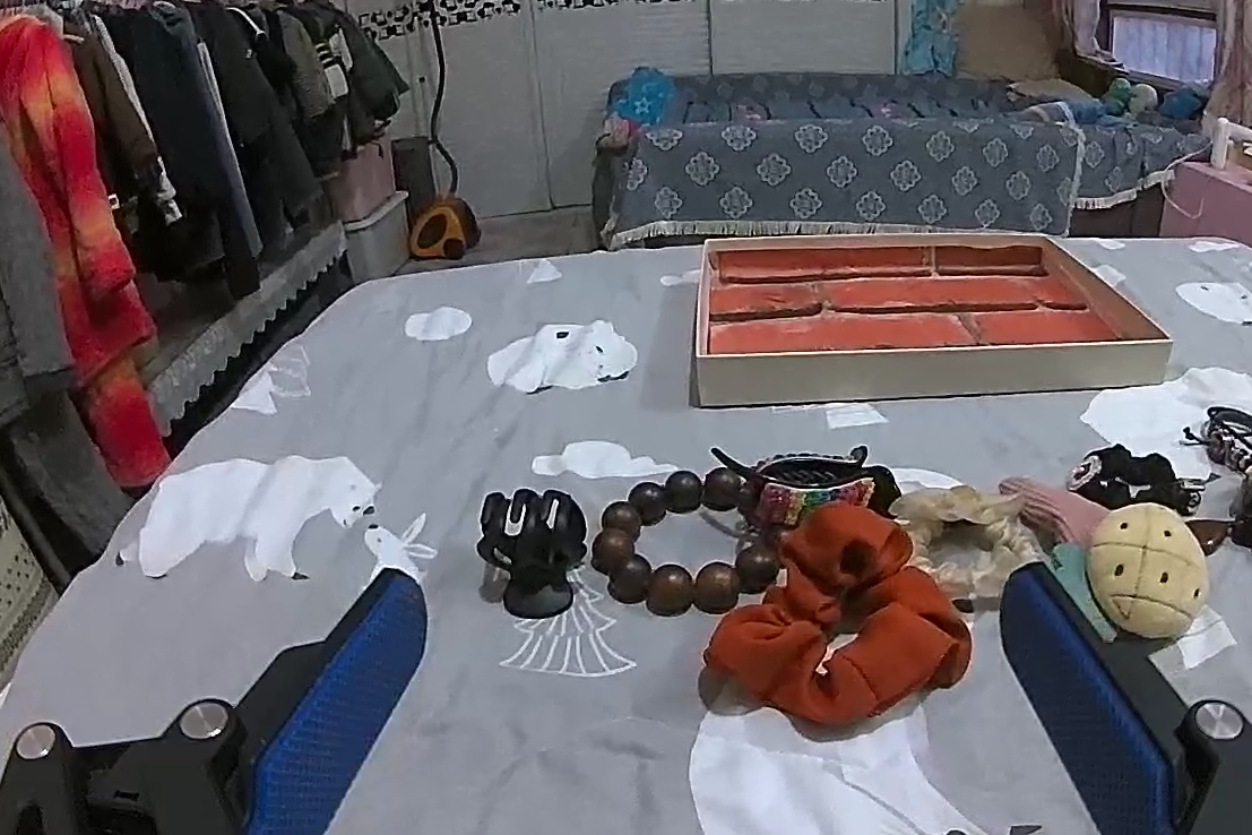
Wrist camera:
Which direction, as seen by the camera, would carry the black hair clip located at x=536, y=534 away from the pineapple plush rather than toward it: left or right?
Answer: left
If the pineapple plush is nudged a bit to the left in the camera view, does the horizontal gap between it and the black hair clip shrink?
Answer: yes
